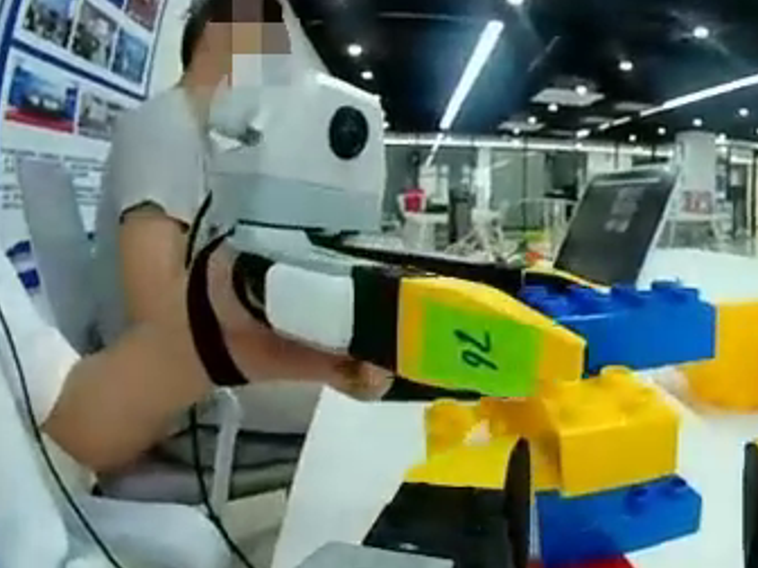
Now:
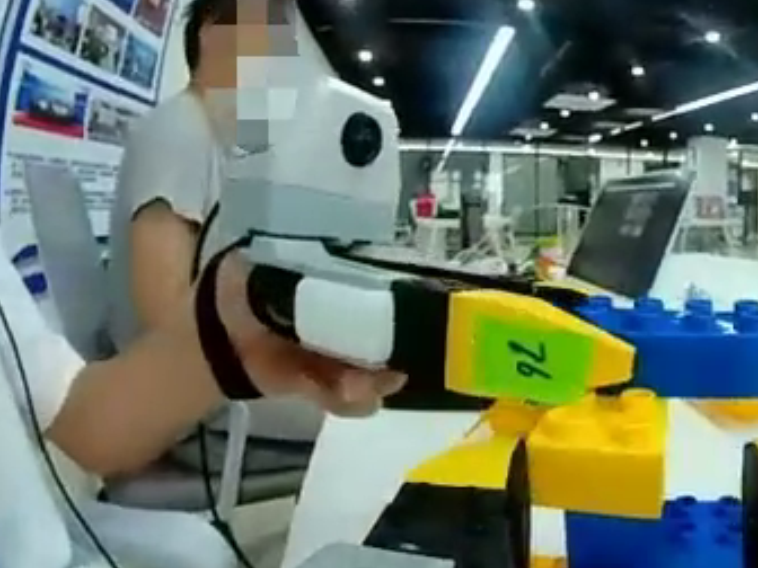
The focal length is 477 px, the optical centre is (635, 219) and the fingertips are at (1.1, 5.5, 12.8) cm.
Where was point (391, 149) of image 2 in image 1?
[377, 142]
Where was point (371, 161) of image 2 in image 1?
[357, 153]
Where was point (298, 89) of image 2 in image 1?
[289, 84]
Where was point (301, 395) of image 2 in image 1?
[286, 382]
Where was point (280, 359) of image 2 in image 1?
[265, 346]
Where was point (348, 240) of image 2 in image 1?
[335, 230]
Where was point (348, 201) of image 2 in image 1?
[333, 192]
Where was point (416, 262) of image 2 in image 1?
[395, 251]
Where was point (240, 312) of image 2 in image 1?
[227, 299]
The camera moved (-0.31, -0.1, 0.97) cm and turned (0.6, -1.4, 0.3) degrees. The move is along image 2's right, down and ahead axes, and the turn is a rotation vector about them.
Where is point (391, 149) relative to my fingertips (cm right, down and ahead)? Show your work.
In image 1: (377, 142)
Lens distortion: too large to triangulate
Depth ~ 18.5 cm
Right of the camera ~ -10.6 cm
Down from the camera ~ -3.0 cm
From the fingertips = (right, down, depth) - fingertips = (-10.6, -3.0, 18.5) - (1.1, 5.5, 12.8) = (-11.7, -8.5, 5.7) cm
Between the fingers? no
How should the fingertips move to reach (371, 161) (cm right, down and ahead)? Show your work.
In image 1: (357, 153)
Lens distortion: too large to triangulate
Depth ~ 17.4 cm
Right of the camera ~ -10.9 cm
Down from the camera ~ -2.4 cm
From the fingertips = (right, down, depth) - fingertips = (-10.9, -2.4, 17.4) - (1.1, 5.5, 12.8) = (-12.0, -7.9, 4.6) cm
Between the fingers? no
